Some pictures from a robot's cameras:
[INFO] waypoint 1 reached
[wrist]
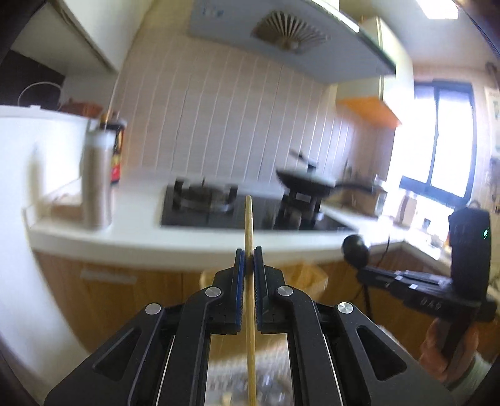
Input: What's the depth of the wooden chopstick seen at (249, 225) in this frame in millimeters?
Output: 143mm
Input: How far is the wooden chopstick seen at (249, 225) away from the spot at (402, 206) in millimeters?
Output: 1389mm
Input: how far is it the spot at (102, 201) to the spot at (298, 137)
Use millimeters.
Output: 1012mm
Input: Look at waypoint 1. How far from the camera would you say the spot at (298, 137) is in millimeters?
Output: 1033mm
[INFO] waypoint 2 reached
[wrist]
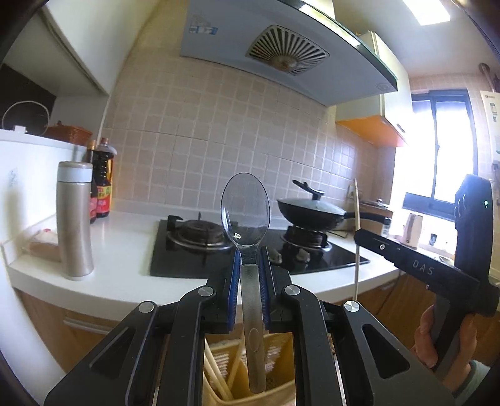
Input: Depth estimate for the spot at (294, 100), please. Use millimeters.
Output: 926mm
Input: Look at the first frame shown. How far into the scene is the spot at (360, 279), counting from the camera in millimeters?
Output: 169mm
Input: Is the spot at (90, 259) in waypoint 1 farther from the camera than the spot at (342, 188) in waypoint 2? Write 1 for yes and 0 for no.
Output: 0
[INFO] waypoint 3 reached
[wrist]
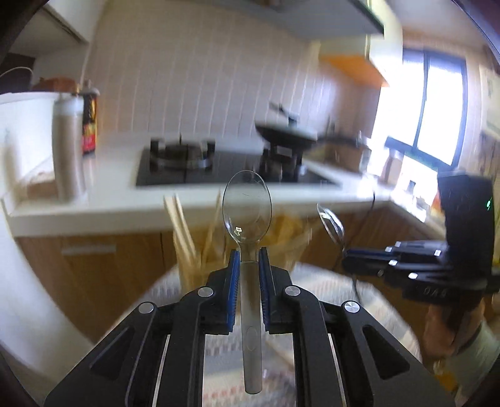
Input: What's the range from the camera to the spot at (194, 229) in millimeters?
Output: 242mm
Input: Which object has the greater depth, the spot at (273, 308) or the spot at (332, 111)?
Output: The spot at (332, 111)
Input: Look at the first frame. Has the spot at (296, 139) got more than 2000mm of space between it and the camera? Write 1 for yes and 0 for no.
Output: 0
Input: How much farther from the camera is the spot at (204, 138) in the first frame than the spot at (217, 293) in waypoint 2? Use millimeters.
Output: 779mm
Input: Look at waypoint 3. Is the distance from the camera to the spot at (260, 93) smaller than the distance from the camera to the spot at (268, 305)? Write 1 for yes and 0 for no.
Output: 0
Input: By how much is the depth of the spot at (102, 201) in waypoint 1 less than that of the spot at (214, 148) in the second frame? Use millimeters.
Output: 527mm
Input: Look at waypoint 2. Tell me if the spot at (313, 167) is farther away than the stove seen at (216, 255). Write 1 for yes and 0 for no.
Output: 1
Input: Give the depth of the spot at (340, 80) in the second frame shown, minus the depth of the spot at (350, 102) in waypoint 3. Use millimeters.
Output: -473mm
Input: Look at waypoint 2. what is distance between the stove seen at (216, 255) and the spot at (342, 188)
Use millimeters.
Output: 1015mm
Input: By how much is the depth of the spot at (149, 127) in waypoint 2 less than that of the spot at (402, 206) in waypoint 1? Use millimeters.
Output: 338mm
